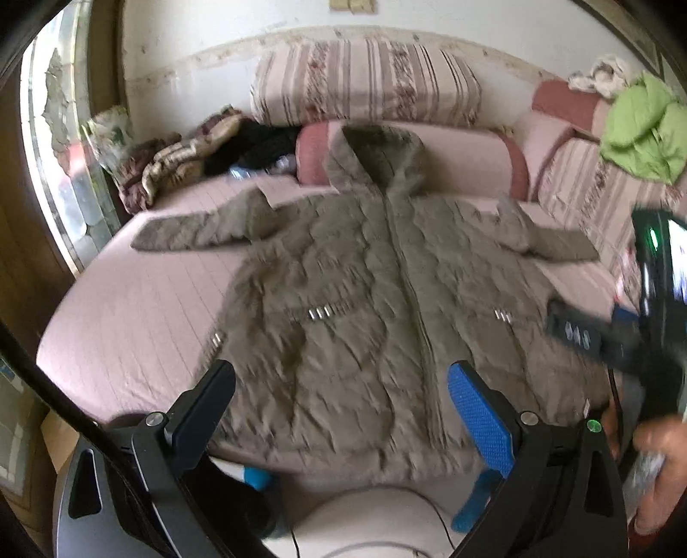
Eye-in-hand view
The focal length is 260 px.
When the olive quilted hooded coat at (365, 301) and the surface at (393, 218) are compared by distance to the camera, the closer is the olive quilted hooded coat at (365, 301).
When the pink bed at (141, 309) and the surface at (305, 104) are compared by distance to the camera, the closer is the pink bed at (141, 309).
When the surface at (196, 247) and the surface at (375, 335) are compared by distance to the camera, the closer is the surface at (375, 335).
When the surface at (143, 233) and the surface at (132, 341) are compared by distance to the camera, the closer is the surface at (132, 341).
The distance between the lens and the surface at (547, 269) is 44 centimetres.
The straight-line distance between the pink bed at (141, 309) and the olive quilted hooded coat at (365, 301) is 36 centimetres.
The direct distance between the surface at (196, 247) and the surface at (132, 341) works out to 25 centimetres.
